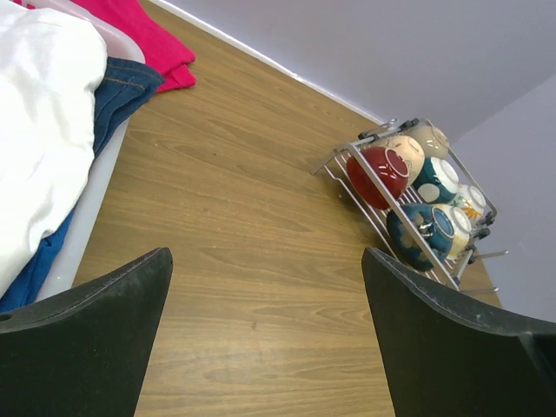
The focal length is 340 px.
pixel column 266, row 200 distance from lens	0.507 m
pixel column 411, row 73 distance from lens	0.807 m
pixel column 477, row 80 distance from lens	0.843 m
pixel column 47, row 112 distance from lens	0.249 m
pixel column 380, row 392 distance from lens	0.452 m
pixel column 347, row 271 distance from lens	0.533 m
